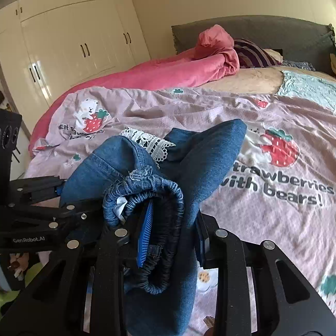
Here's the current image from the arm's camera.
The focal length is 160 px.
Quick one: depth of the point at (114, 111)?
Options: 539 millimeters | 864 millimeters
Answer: 539 millimeters
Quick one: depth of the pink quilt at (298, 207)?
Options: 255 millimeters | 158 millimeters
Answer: 158 millimeters
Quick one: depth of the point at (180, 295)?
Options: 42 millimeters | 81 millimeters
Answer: 81 millimeters
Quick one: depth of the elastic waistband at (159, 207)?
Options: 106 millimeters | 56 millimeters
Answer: 106 millimeters
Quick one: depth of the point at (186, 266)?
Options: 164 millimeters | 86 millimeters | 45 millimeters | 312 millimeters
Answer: 86 millimeters
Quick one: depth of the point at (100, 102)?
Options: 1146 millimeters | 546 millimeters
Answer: 546 millimeters
